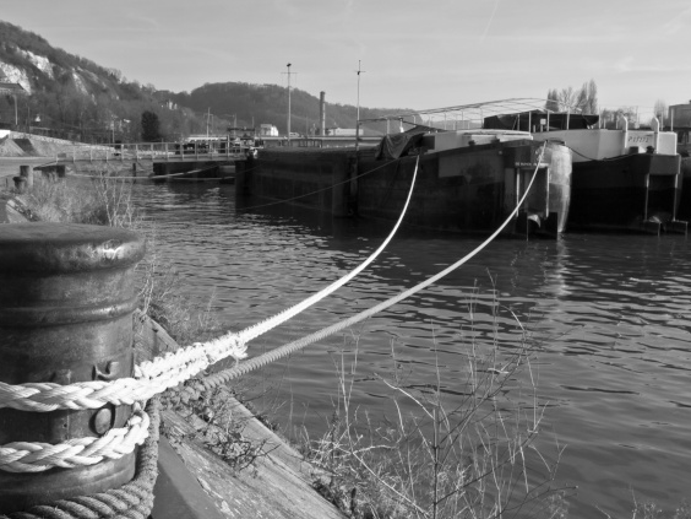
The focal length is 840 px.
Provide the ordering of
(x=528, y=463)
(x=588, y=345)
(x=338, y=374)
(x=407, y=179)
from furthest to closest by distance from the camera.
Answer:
(x=407, y=179), (x=588, y=345), (x=338, y=374), (x=528, y=463)

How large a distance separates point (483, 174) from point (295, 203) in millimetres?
16639

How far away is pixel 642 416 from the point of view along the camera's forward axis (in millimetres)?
7494

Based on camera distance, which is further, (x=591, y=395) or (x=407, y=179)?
(x=407, y=179)

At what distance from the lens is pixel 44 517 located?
7.57 feet

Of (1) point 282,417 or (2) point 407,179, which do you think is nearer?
(1) point 282,417

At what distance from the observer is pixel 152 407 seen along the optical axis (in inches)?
112

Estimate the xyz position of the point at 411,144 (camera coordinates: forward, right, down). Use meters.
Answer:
(27.60, 2.14, -3.76)

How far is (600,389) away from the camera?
8.31 meters

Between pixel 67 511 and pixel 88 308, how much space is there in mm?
565

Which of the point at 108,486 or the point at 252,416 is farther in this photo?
the point at 252,416

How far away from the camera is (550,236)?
22749mm

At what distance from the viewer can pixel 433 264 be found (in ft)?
59.8

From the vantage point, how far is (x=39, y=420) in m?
2.32

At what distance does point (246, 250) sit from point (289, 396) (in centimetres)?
1374

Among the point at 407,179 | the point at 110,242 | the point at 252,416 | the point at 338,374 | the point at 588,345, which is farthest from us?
the point at 407,179

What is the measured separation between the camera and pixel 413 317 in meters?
11.8

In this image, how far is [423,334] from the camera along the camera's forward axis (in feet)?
35.3

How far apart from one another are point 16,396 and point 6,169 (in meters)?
37.2

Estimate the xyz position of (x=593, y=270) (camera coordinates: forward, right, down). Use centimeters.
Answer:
(1734, 513, 23)

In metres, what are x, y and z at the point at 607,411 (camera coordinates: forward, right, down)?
(7.60, 2.38, 1.38)

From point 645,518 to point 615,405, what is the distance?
2990mm

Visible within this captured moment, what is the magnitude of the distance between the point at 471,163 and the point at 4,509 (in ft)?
71.7
